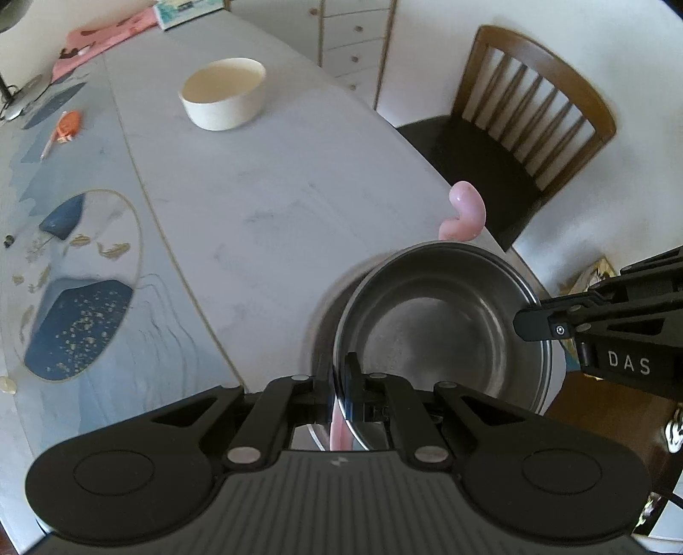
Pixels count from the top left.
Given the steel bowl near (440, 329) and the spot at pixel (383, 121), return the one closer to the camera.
the steel bowl near (440, 329)
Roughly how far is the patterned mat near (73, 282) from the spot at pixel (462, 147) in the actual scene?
93.1 cm
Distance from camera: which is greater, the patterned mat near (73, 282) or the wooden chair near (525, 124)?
the wooden chair
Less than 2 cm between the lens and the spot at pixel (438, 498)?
nope
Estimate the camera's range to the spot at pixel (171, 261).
29.2 cm
